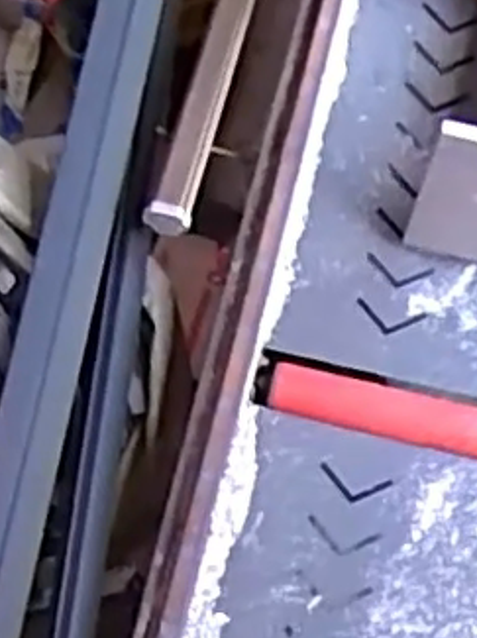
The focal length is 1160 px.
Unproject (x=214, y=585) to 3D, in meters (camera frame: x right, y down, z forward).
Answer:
(-0.017, 0.195, 0.836)

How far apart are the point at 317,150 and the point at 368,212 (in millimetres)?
72

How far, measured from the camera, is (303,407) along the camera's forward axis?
91.1 centimetres

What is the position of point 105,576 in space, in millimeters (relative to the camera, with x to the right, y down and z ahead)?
(-110, 211, 938)

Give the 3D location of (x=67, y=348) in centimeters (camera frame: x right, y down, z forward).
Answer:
(-14.2, 2.5, 96.9)

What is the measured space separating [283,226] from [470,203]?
0.154m

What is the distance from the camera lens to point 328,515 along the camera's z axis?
87.2cm

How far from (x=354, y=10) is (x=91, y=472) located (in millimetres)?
463

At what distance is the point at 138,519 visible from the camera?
94.6 cm

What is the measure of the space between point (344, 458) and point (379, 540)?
0.233ft

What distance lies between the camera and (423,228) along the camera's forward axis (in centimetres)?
94.7

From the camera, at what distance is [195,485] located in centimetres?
86.4

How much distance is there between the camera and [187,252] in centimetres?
178.8

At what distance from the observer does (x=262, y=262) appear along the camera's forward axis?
928 millimetres

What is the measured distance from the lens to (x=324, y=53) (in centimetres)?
102.4

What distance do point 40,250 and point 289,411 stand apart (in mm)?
252

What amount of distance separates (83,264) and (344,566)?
339 mm

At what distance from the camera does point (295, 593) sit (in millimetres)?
837

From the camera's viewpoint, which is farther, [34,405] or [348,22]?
[348,22]

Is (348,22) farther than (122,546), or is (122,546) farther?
(348,22)
